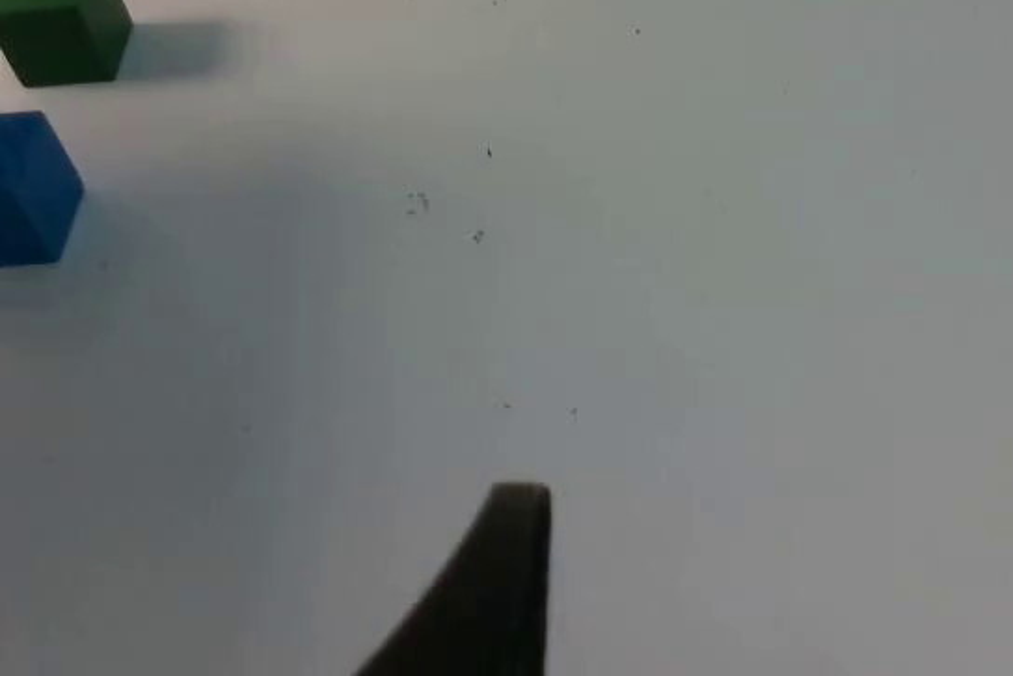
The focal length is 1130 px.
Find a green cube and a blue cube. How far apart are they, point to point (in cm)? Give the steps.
Green cube: at (64, 15), depth: about 56.8 cm
Blue cube: at (40, 177), depth: about 50.8 cm
Difference across the image: about 8.6 cm
Depth difference = 56.8 - 50.8 = 6.0 cm
Straight-line distance = sqrt(difference across the image^2 + depth difference^2) = sqrt(8.6^2 + 6.0^2) = 10.5 cm
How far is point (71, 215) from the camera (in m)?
0.535
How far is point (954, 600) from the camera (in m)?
0.394
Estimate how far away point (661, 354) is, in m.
0.468
